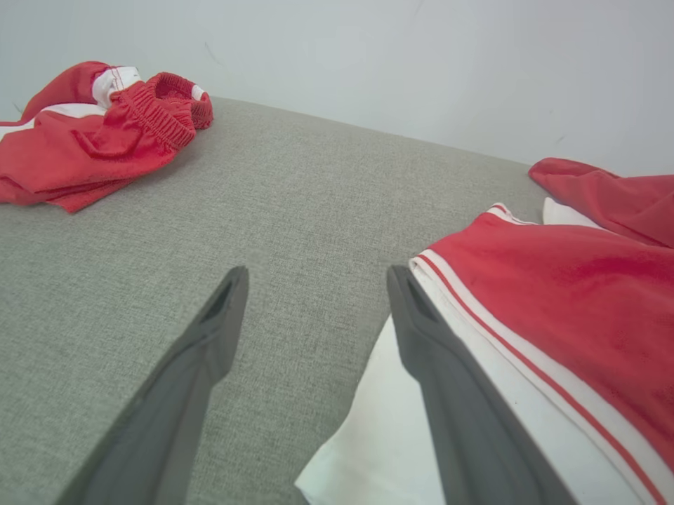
Which one is more distant from the lens: the spot at pixel <330, 137> or the garment at <602, 309>? -> spot at pixel <330, 137>
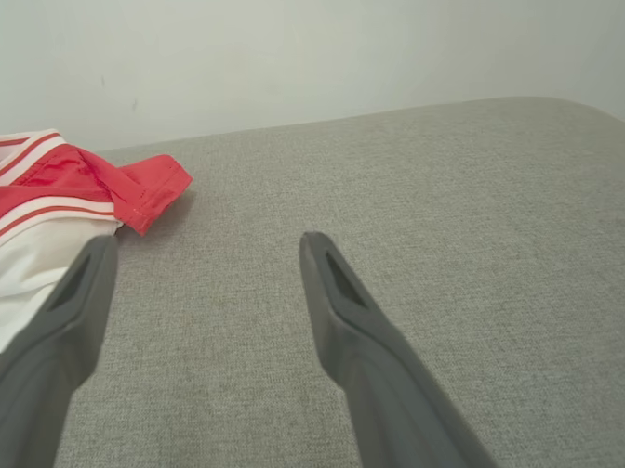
Which one is more distant from the lens: the spot at pixel <121, 193> or the spot at pixel <298, 87>? -> spot at pixel <298, 87>
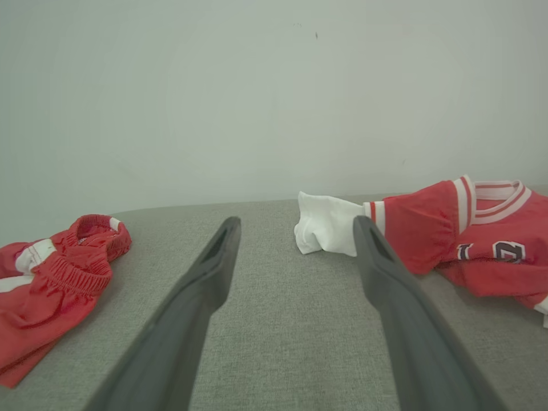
Which one is more distant from the lens: the garment at <498, 252> or the shorts at <31, 285>? -> shorts
